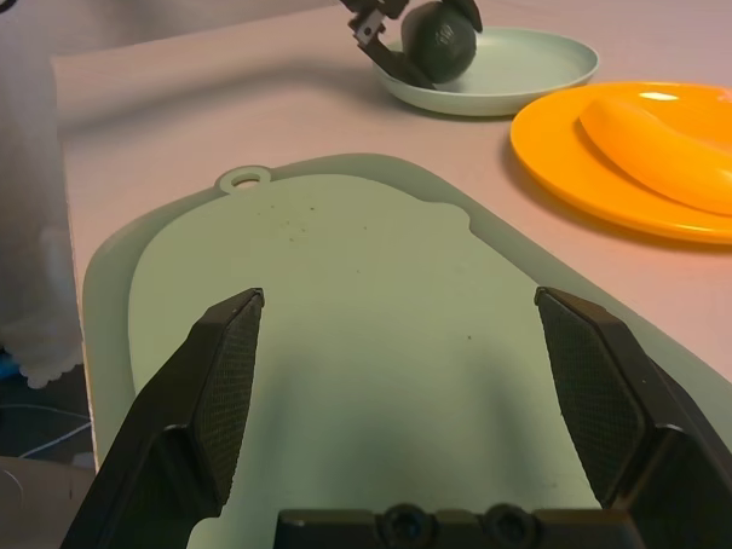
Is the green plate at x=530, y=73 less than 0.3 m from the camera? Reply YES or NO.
NO
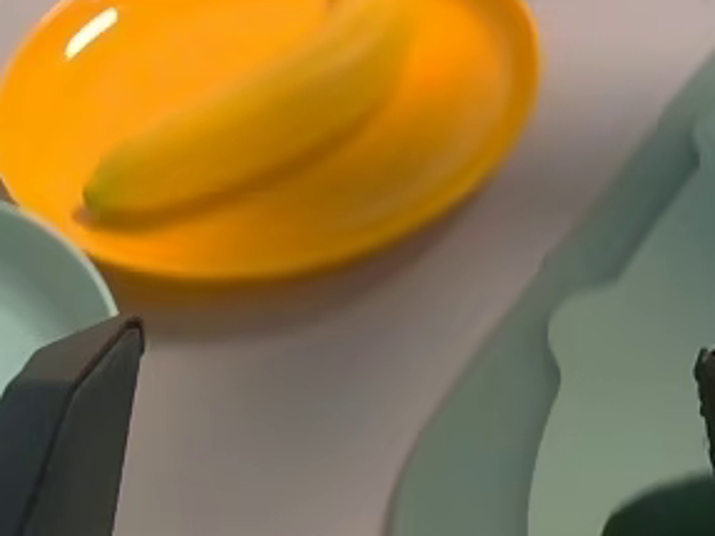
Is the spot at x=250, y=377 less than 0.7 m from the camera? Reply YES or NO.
YES
